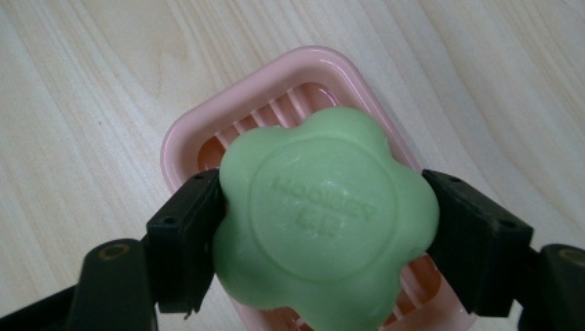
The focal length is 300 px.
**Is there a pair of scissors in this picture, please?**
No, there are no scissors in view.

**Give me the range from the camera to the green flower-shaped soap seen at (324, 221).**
7.1 centimeters

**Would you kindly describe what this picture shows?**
A black two-fingered gripper is holding a green flower-shaped soap over a pink ridged dish on a light wood-grain surface.

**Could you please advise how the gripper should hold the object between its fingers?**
Gently, from opposite sides.

